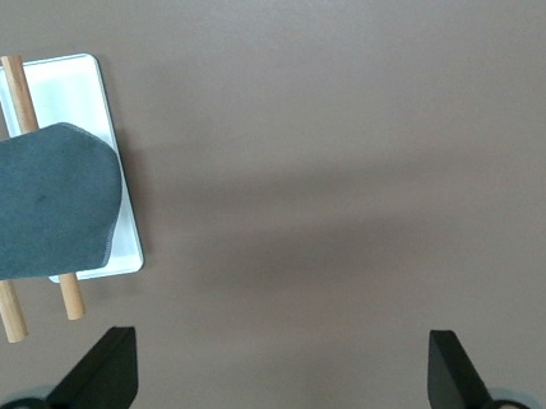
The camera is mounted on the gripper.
The distance from the fingertips to the white tray seen at (66, 89) is 45 centimeters.
To aim the arm at the dark grey cloth seen at (36, 196), jog it 23 centimeters left and 0 centimeters up.
The dark grey cloth seen at (36, 196) lies ahead of the gripper tips, along the gripper axis, by 25 centimeters.
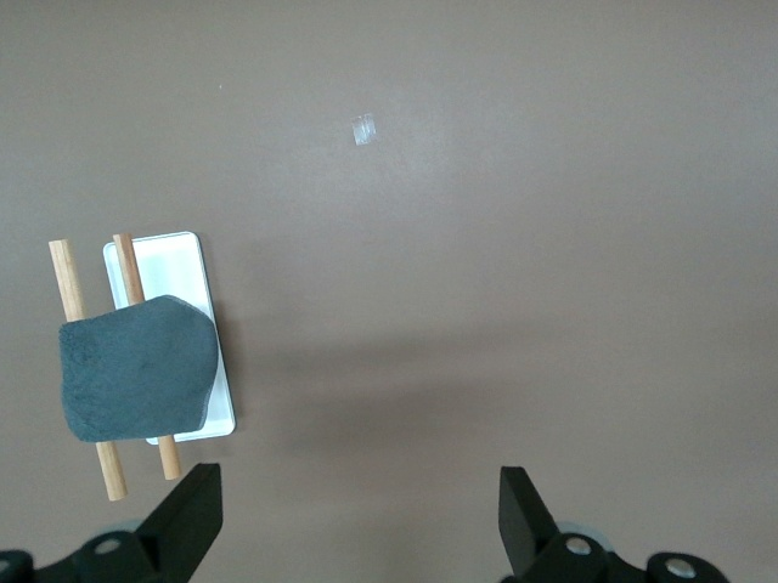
The distance from the fingertips to the small white tray seen at (172, 266) is 45 centimeters.
